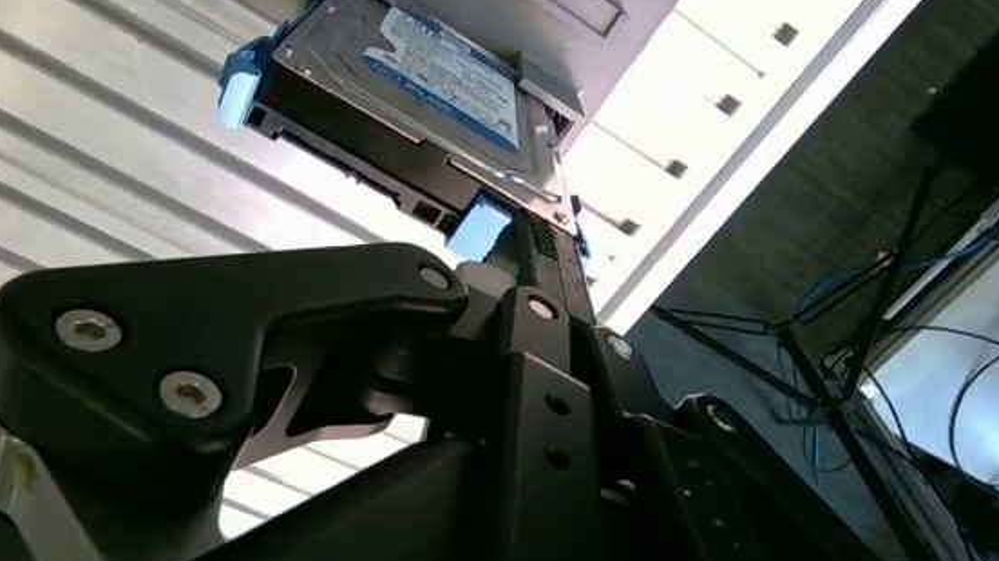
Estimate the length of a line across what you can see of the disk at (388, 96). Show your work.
Real span ≈ 9.7 cm
Opposite edges: (283, 39), (566, 193)
Apparent span = √((566 − 283)² + (193 − 39)²) = 322 px
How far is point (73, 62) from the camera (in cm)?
34.1
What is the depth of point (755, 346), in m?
1.38
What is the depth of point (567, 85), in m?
0.33
